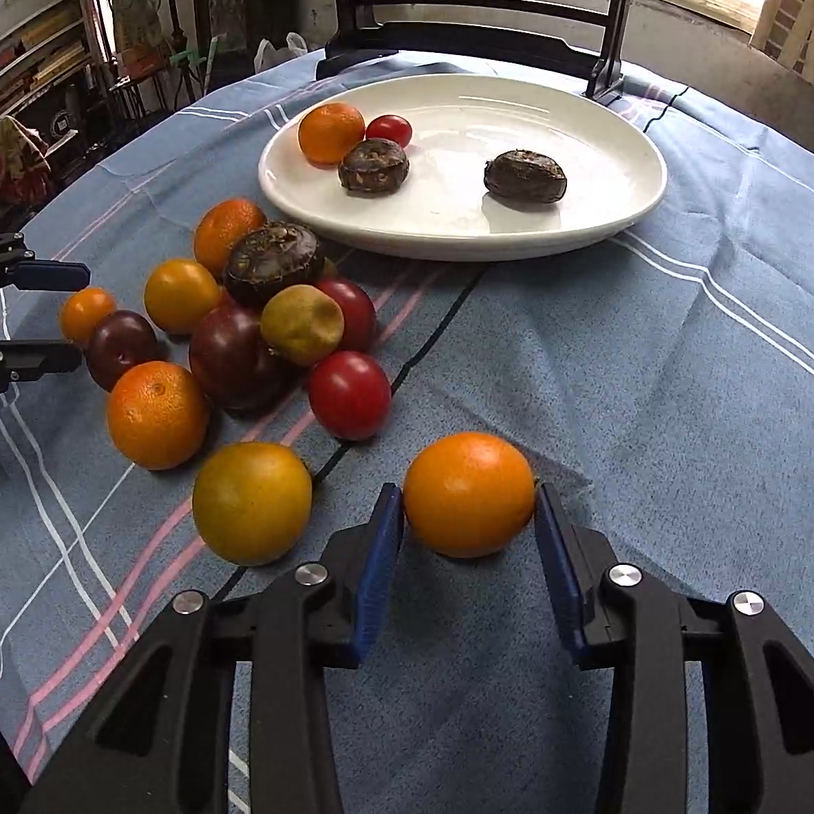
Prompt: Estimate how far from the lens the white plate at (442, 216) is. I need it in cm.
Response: 21.4

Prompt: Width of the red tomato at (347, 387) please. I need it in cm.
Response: 2.8

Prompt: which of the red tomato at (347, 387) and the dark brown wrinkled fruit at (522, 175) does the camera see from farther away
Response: dark brown wrinkled fruit

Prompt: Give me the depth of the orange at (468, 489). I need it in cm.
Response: 10.9

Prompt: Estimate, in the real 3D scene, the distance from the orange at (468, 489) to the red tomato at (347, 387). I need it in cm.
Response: 5.4

